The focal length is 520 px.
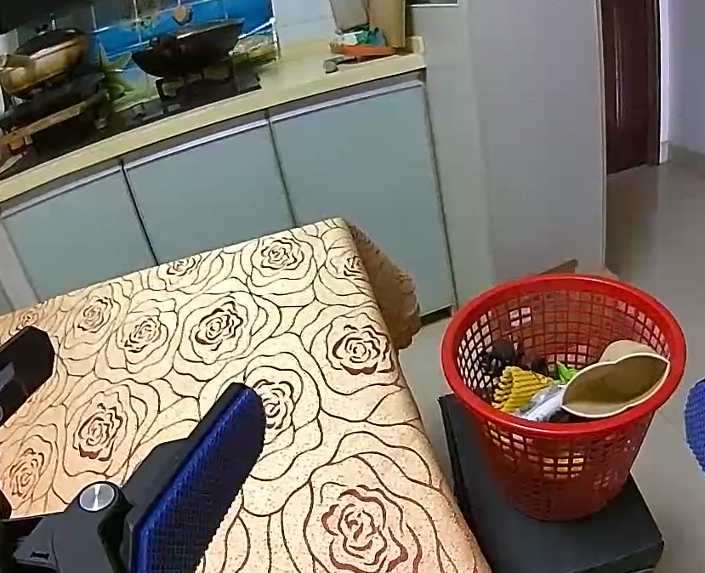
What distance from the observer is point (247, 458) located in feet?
0.371

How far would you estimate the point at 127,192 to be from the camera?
113.1 centimetres

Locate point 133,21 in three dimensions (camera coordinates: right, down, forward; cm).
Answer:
(-73.7, -79.1, 140.4)

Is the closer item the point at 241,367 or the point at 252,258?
the point at 241,367

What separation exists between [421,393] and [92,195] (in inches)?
37.19

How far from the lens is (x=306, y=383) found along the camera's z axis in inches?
17.02

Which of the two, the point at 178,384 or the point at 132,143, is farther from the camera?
the point at 132,143

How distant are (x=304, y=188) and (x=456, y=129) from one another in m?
0.382

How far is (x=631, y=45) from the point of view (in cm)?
186.1

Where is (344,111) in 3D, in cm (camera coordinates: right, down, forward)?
(-2.8, -40.0, 116.9)

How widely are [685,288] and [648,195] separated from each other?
70.1cm

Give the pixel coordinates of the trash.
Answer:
(564,378)

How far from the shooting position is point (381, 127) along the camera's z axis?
3.951 feet

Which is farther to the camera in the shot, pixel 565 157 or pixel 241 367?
pixel 565 157

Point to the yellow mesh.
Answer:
[516, 388]

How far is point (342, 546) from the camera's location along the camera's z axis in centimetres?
29.7

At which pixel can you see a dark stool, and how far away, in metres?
[564,543], 0.427 metres

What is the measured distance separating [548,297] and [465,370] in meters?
0.119

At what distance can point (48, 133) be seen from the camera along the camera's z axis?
1214 millimetres

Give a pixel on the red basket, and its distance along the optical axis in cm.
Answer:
[564, 449], 35.2 cm

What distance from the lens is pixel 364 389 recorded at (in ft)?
1.350
